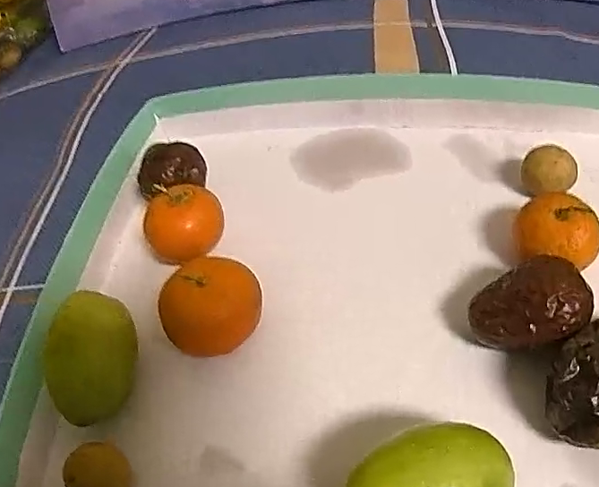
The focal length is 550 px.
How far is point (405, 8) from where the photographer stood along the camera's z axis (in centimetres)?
39.8

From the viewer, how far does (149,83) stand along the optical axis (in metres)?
0.374

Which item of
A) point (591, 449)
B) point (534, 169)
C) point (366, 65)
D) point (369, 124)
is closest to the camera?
point (591, 449)

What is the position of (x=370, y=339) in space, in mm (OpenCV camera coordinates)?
(26, 36, 202)

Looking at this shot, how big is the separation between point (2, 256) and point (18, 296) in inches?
1.61

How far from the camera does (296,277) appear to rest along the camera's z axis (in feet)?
0.751

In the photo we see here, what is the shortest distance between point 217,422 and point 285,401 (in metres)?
0.026

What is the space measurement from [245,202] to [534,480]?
0.586 ft

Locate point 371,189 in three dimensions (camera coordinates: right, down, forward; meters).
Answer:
(0.033, -0.026, 0.258)

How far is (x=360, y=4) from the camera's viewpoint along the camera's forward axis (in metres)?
0.415

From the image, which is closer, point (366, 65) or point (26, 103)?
point (366, 65)

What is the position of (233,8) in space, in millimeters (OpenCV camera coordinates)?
(-60, -207, 448)

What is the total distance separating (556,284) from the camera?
0.559 ft

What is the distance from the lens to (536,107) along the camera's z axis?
0.267 m

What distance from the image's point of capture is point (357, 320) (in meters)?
0.209

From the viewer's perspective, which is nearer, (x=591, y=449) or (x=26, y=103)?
(x=591, y=449)

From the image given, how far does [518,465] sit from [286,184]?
168mm

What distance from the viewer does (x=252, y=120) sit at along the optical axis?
0.302 m

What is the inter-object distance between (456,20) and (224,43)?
6.63 inches

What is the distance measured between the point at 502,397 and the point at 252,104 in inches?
7.92

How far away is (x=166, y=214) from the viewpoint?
0.229 meters

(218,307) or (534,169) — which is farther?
(534,169)

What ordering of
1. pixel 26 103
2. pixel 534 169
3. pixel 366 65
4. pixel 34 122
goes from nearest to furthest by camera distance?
pixel 534 169 → pixel 366 65 → pixel 34 122 → pixel 26 103
